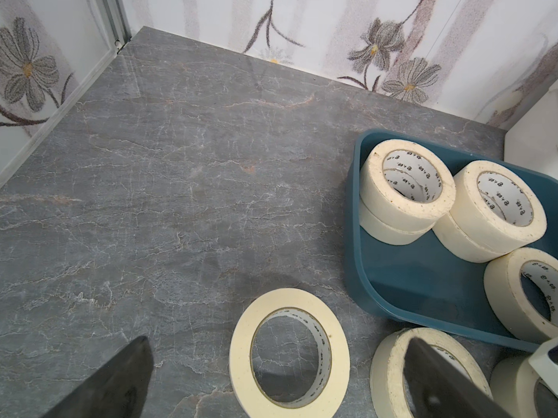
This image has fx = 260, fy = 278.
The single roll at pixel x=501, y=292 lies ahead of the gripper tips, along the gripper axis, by 187 mm.
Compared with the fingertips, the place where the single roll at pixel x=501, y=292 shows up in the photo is higher.
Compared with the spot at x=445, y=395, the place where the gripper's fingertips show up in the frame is higher.
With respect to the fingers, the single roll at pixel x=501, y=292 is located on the right.
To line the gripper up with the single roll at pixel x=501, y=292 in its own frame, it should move 290 mm right and 156 mm down.
